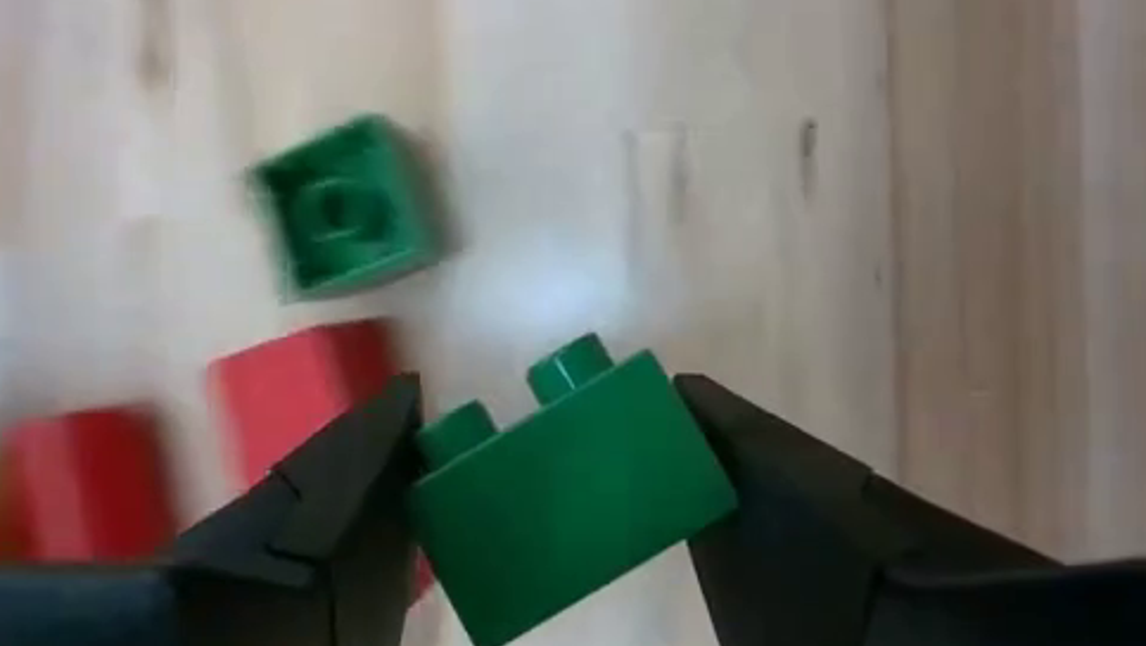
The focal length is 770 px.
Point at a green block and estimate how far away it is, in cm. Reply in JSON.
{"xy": [558, 495], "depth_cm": 8.0}
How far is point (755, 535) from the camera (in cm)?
7.7
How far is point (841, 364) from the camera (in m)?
0.158
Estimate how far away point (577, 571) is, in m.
0.080
